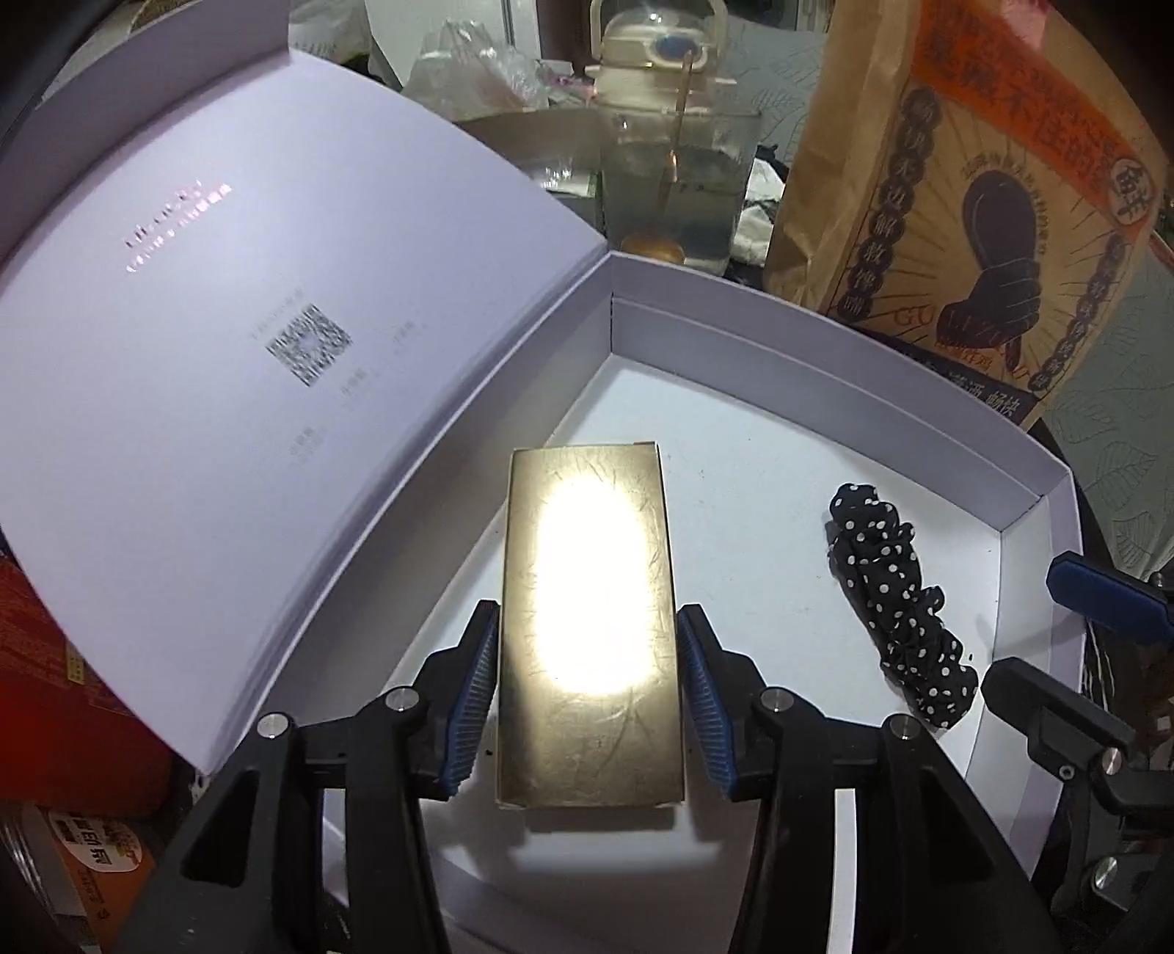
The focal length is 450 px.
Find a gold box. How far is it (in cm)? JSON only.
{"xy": [588, 704], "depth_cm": 9.7}
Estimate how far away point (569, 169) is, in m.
0.174
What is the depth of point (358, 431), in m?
0.107
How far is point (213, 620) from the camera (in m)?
0.082
